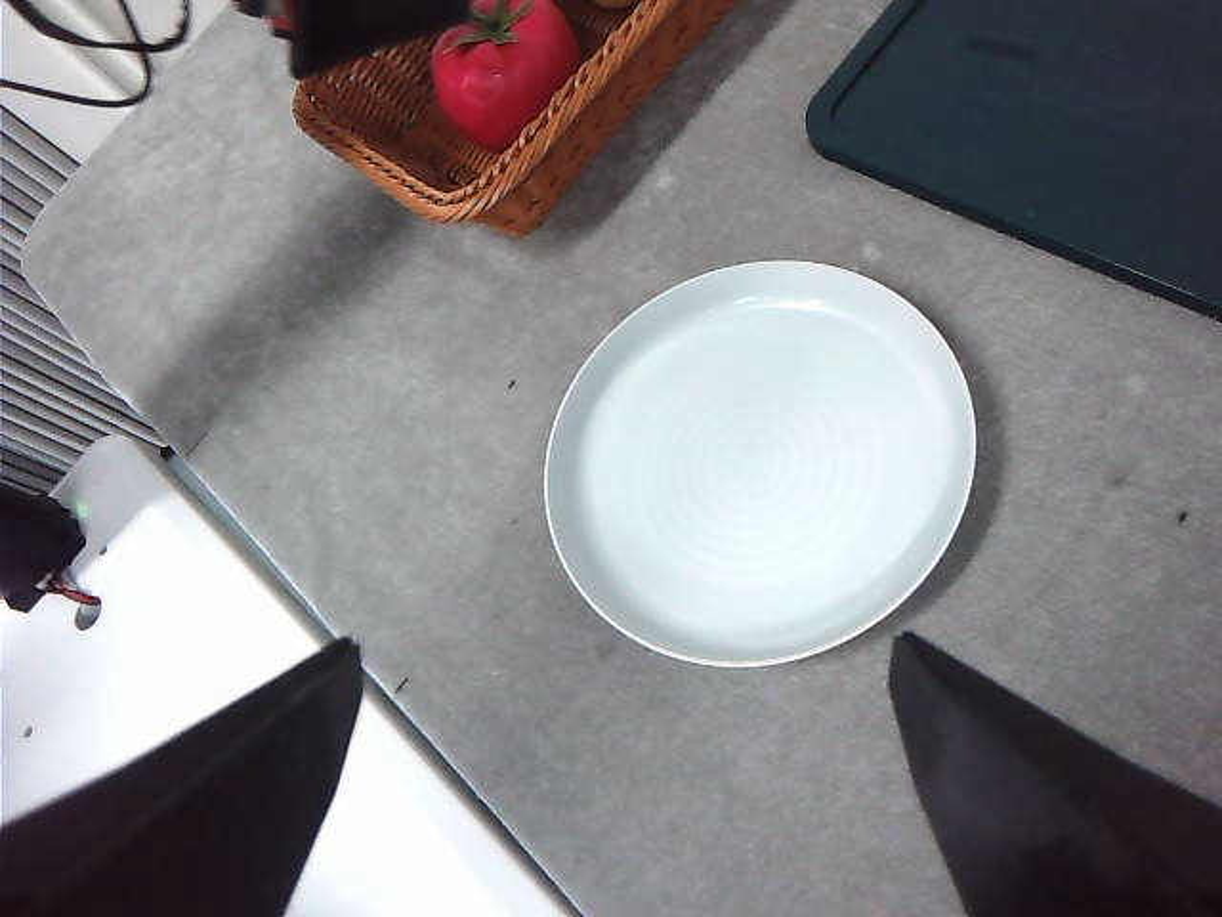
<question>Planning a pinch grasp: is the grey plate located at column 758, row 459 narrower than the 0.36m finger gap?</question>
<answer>Yes</answer>
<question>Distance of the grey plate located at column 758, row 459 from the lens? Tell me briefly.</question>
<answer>The depth of the grey plate located at column 758, row 459 is 37.7cm.</answer>
